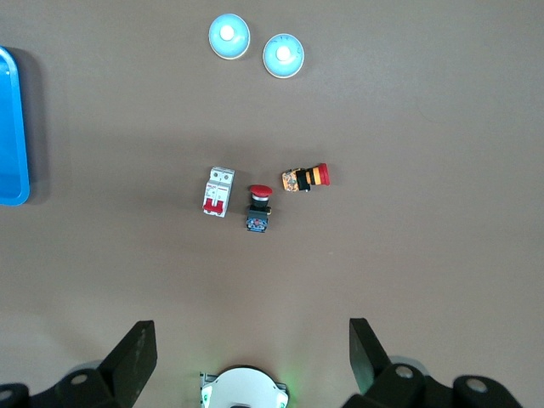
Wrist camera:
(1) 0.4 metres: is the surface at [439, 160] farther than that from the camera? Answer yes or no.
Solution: Yes.
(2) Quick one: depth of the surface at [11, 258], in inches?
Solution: Approximately 25.3 inches.
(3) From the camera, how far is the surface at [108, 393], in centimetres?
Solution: Approximately 9.5 centimetres.
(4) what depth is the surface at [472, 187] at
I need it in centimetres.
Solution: Approximately 57.0 centimetres.
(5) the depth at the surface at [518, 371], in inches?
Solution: Approximately 26.9 inches.
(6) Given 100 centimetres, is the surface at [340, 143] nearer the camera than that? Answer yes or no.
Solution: Yes.
